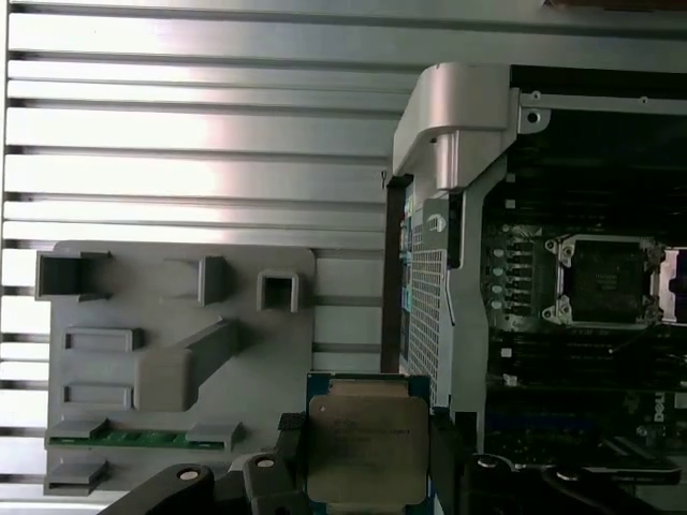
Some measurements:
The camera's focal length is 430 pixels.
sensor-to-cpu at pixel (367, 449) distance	150 mm.
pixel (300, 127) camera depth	362 mm.
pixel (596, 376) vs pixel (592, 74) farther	Pixel (596, 376).
